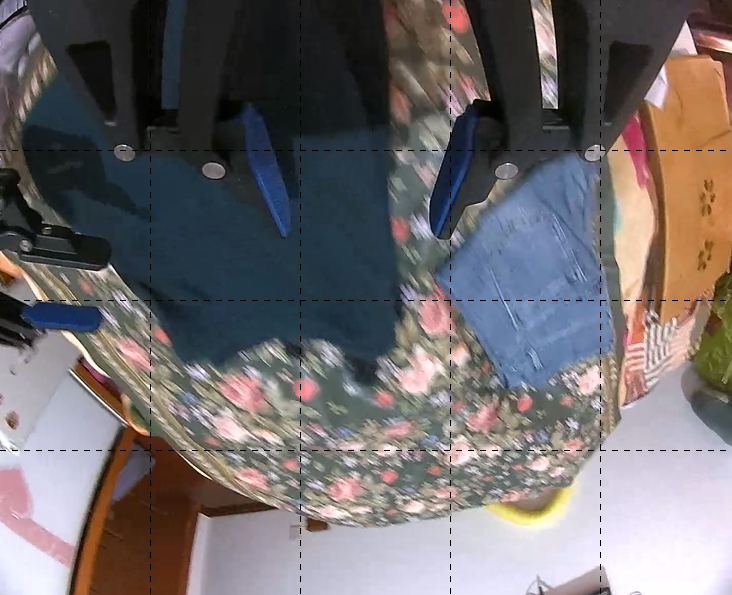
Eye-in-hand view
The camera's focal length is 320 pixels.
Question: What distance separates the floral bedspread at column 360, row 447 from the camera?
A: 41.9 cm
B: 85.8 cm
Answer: A

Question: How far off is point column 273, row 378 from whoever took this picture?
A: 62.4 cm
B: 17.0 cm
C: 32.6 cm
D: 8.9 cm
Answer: C

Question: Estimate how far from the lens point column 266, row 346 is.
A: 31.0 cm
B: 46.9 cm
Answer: A

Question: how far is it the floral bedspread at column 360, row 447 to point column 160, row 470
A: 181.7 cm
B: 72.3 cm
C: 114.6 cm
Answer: A

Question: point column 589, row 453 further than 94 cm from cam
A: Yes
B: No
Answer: B

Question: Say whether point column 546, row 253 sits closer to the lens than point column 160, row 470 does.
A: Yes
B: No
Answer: A

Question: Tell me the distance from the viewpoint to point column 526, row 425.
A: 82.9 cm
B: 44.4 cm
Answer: B

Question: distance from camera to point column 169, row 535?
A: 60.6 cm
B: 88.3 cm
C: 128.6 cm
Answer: C

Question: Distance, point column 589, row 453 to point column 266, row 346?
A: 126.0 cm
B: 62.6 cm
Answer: B

